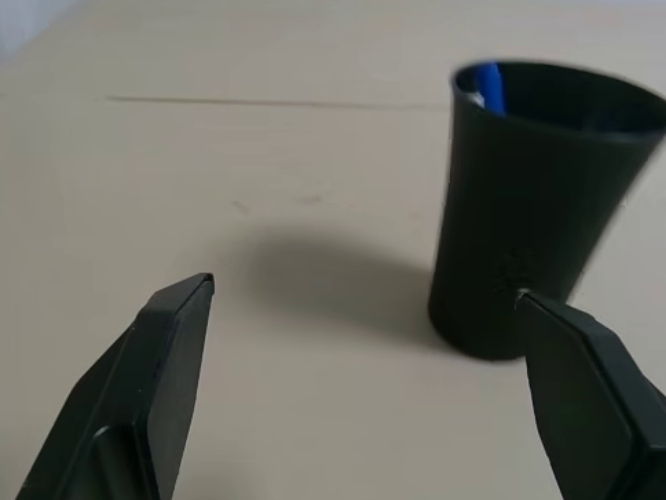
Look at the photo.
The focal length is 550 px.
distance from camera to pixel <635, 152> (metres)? 0.177 m.
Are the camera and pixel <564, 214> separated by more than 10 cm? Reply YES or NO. YES.
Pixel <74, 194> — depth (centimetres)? 34.6 cm.
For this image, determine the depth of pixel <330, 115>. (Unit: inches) 17.3 in.
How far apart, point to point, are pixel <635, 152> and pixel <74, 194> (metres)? 0.313 m.
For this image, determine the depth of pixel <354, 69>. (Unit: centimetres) 52.1 cm.
